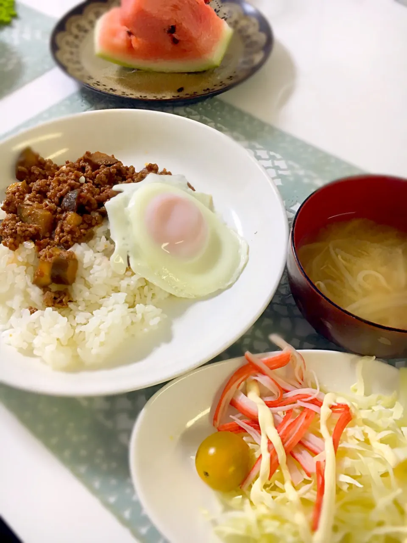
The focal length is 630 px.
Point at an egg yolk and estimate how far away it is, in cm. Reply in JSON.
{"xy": [176, 225], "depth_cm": 41.4}
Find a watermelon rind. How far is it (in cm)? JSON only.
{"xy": [165, 64], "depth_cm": 53.0}
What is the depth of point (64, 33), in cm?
54.3
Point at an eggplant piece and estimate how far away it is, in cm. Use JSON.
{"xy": [56, 267], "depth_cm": 39.9}
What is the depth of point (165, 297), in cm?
40.6
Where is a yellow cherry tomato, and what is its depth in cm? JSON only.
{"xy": [223, 461], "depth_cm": 32.6}
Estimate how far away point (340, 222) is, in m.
0.397
